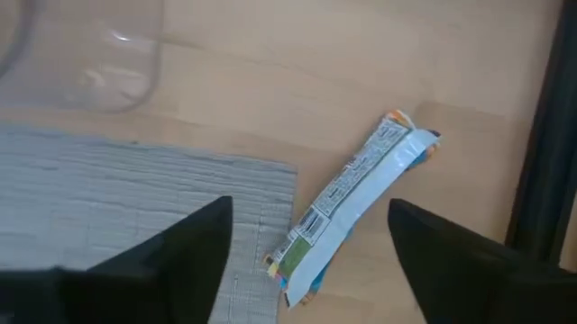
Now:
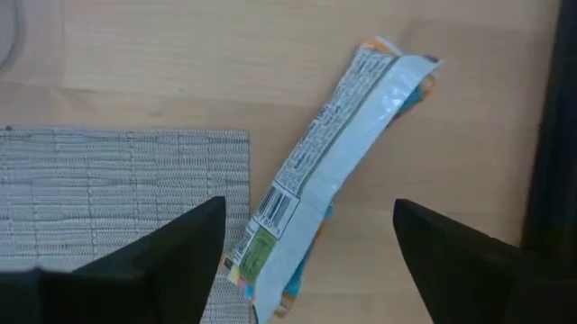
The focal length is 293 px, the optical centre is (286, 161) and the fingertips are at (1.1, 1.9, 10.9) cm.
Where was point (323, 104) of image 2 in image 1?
[354, 154]
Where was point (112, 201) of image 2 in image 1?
[193, 203]
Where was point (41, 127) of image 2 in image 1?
[156, 144]
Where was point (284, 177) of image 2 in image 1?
[321, 203]
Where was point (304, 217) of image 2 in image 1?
[332, 233]
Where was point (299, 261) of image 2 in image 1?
[324, 265]
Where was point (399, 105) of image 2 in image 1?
[409, 163]
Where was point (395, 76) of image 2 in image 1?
[407, 143]
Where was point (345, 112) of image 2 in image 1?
[370, 163]
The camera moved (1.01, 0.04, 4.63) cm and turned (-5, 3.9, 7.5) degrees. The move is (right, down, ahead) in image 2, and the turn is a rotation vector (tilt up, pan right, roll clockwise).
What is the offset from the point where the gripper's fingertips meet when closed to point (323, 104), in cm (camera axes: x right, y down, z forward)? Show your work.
Same point in image 1: (354, 154)
Lens distortion: small
Without the rotation = (354, 154) rotated by (5, -3.9, -7.5) degrees = (331, 121)
Parallax in y = 121 - 104 = 17 px
Pixels from centre = 121 - 161 = -40 px
Depth = (focal length × move down - pixels from centre × move ahead) / parallax = (293 × 0.04 - (-40) × 4.63) / 17 = (11.72 - (-185.2)) / 17 = 196.92 / 17 = 11.6 cm
Right of the camera = (x - centre x) × depth / focal length = (323 - 286) × 11.6 / 293 = 1.5 cm
Down from the camera = (y - centre y) × depth / focal length = (104 - 161) × 11.6 / 293 = -2.3 cm
Offset = (right, down, depth) - fingertips = (1.5, -2.3, 11.6) - (1.1, 1.9, 10.9) = (0.4, -4.2, 0.7) cm
Between the fingers? no
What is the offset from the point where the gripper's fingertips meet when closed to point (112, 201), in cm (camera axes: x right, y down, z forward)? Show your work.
Same point in image 1: (193, 203)
Lens distortion: small
Without the rotation = (193, 203) rotated by (5, -3.9, -7.5) degrees = (176, 191)
Parallax in x = 176 - 112 = 64 px
Pixels from centre = 176 - 286 = -110 px
Depth = (focal length × move right - pixels from centre × move ahead) / parallax = (293 × 1.01 - (-110) × 4.63) / 64 = (295.93 - (-509.3)) / 64 = 805.23 / 64 = 12.6 cm
Right of the camera = (x - centre x) × depth / focal length = (112 - 286) × 12.6 / 293 = -7.5 cm
Down from the camera = (y - centre y) × depth / focal length = (201 - 161) × 12.6 / 293 = 1.7 cm
Offset = (right, down, depth) - fingertips = (-7.5, 1.7, 12.6) - (1.1, 1.9, 10.9) = (-8.6, -0.2, 1.7) cm
Between the fingers? no
